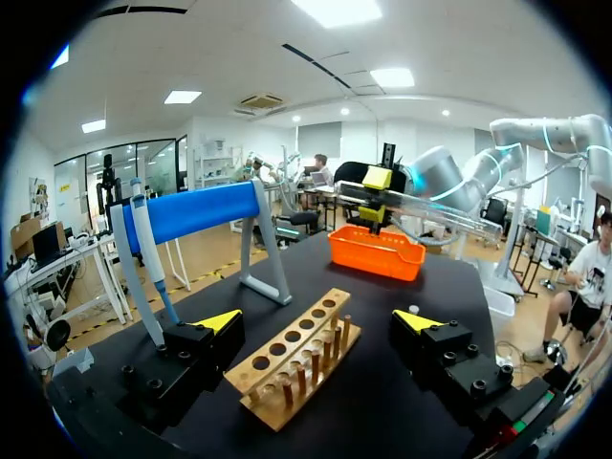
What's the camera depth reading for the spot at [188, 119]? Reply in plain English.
The camera is separated from the spot at [188, 119] by 3.57 metres.

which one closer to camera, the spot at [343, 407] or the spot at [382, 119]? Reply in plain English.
Of the spot at [343, 407] and the spot at [382, 119], the camera is closer to the spot at [343, 407].

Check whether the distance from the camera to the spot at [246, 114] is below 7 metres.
Yes

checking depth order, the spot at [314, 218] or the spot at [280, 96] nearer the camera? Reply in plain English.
For the spot at [314, 218] versus the spot at [280, 96], closer to the camera is the spot at [314, 218].

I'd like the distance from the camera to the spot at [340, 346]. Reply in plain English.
In camera coordinates, the spot at [340, 346] has a depth of 0.31 metres.

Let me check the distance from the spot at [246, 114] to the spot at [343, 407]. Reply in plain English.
The segment joining the spot at [246, 114] and the spot at [343, 407] has a length of 5.43 metres.

